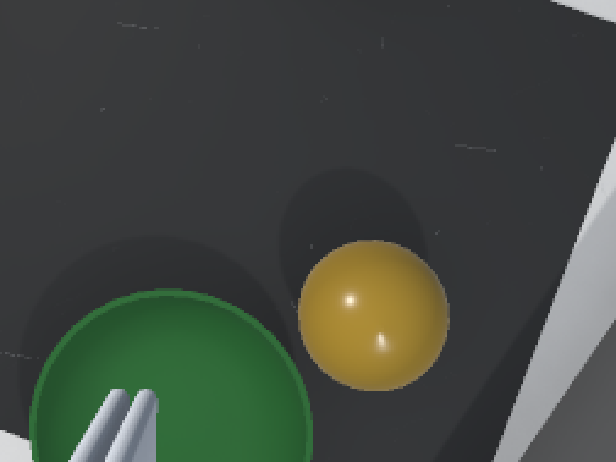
(1) Estimate depth: the ball located at column 372, row 316.
Solution: 15.3 inches
(2) Estimate depth: the bowl located at column 204, row 409.
Solution: 17.9 inches
(3) Estimate depth: pixel column 597, row 460.
Solution: 15.5 inches
(4) Estimate depth: pixel column 209, row 72.
Solution: 17.5 inches
(5) Estimate depth: pixel column 138, row 309.
Solution: 17.1 inches
(6) Estimate depth: pixel column 558, row 130.
Solution: 17.7 inches
(7) At what distance from the camera does pixel column 240, row 233 appear?
Solution: 17.8 inches
(8) Say the depth of pixel column 311, row 184.
Solution: 17.7 inches
